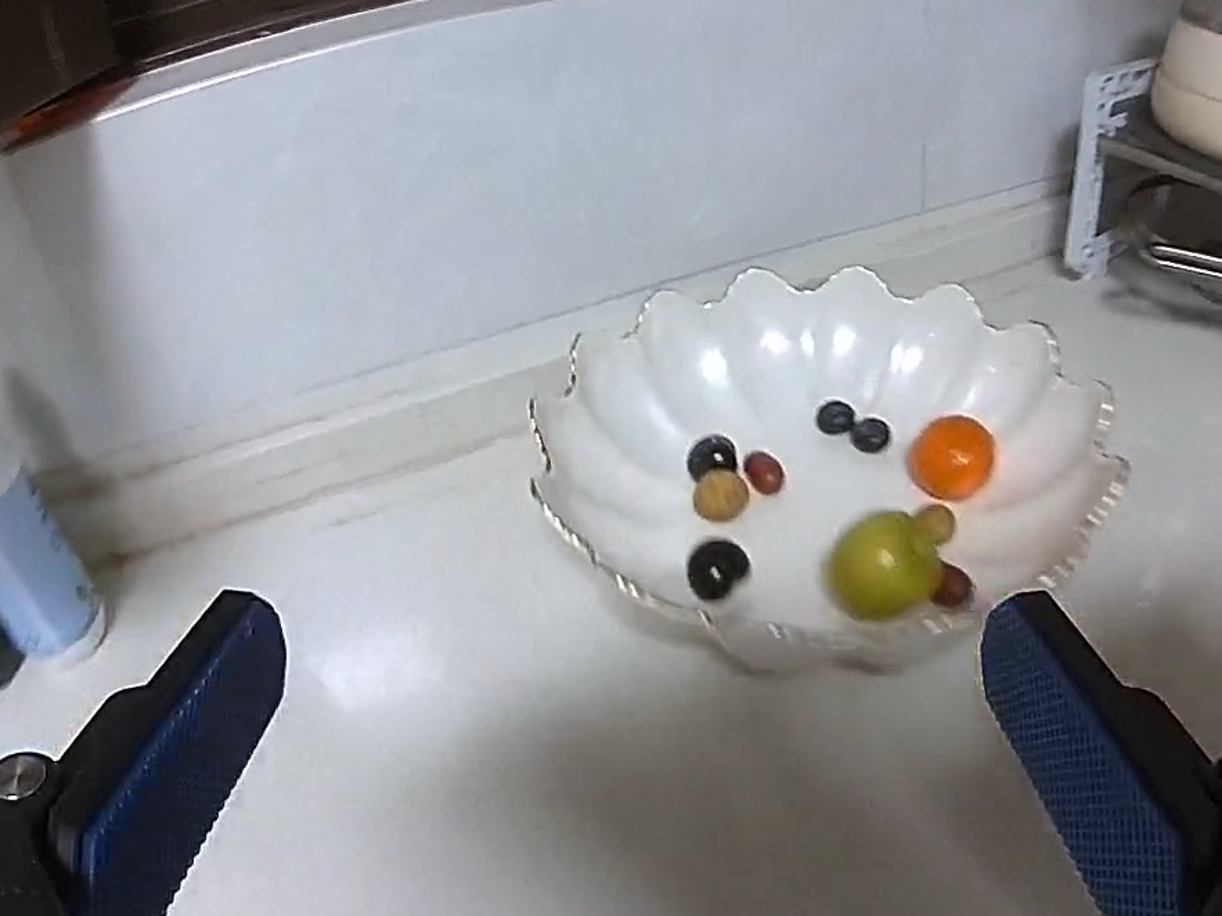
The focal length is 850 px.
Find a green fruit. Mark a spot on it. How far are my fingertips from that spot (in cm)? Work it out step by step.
Where the fingertips would meet: pixel (632, 576), depth ≈ 13.1 cm
Green fruit: pixel (885, 566), depth ≈ 33.3 cm
Forward = object depth − fingertip depth = 33.3 − 13.1 = 20.2 cm
Right of the fingertips ≈ 10.4 cm
Down from the fingertips ≈ 5.3 cm
Straight-line distance = √(forward² + right² + down²) = √(20.2² + 10.4² + 5.3²) = 23.3 cm
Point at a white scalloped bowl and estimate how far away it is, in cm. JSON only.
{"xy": [746, 367], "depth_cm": 49.9}
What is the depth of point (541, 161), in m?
0.461
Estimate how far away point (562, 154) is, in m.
0.464
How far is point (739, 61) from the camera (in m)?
0.480
